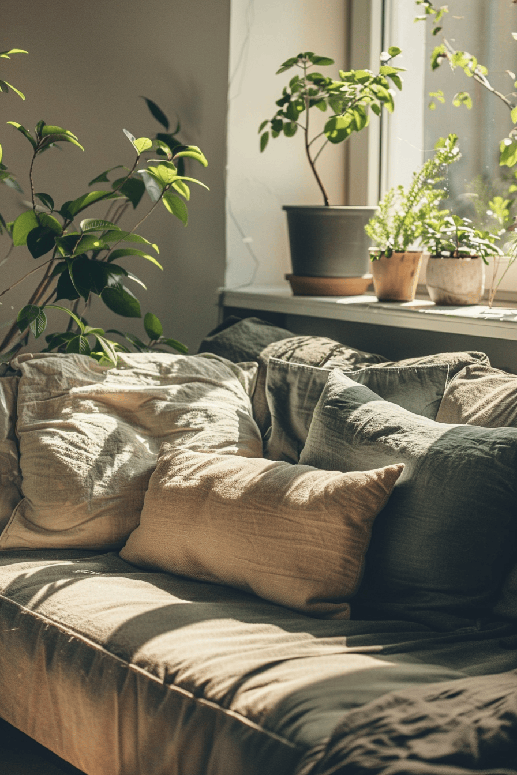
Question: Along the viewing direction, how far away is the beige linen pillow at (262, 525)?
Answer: Around 2.26 m

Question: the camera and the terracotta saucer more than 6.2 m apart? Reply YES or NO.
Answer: NO

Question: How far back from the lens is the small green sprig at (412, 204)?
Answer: Around 2.91 m

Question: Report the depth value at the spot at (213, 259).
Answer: Around 3.31 m

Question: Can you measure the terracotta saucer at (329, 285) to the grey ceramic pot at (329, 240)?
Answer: Around 0.12 m

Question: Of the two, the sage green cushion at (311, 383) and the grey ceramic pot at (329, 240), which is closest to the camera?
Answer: The sage green cushion

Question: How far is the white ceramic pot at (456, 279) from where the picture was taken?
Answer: Around 2.83 m

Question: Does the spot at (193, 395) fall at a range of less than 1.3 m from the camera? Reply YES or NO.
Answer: NO

